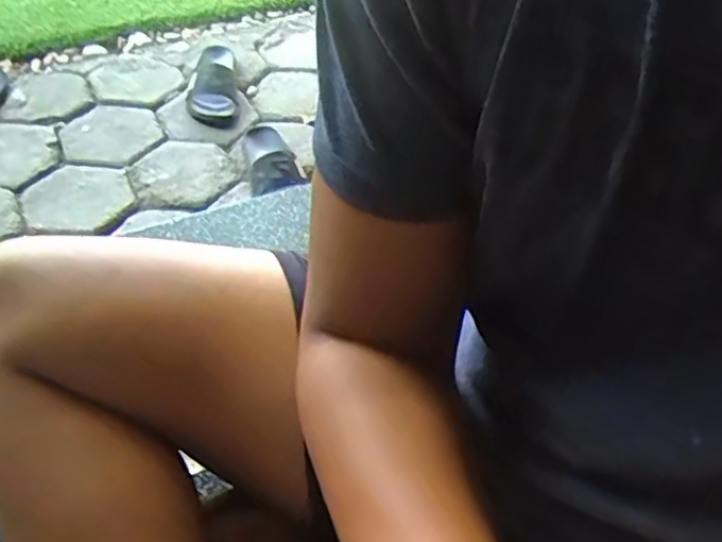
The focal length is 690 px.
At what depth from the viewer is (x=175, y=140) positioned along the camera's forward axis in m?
1.448

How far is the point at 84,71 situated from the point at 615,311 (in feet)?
5.102

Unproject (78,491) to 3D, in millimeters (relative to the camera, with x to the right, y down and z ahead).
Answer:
(-181, 141, 443)

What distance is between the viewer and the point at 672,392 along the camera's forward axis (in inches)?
10.61

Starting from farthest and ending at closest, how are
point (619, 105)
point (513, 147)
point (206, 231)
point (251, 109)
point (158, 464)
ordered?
point (251, 109), point (206, 231), point (158, 464), point (513, 147), point (619, 105)

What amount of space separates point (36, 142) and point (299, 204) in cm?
63.1

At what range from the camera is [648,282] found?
25.4 centimetres

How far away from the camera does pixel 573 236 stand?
0.264 metres

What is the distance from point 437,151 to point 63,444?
0.317 meters

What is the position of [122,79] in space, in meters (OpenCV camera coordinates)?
(-0.536, -0.431, 1.554)

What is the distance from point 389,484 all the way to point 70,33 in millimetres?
1592

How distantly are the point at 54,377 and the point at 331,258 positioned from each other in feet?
0.726

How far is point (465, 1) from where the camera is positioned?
0.240 metres

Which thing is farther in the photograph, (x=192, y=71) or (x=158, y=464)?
(x=192, y=71)

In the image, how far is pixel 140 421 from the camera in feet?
1.597

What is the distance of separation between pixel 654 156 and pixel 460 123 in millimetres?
75

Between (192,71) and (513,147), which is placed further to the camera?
(192,71)

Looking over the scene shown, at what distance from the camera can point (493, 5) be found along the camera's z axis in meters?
0.236

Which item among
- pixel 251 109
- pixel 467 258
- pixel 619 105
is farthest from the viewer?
pixel 251 109

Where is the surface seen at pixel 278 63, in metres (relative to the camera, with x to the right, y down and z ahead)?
(-0.200, -0.505, 1.680)

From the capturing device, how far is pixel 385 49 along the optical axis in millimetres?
271

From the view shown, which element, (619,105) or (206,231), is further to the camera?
(206,231)

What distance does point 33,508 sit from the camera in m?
0.429
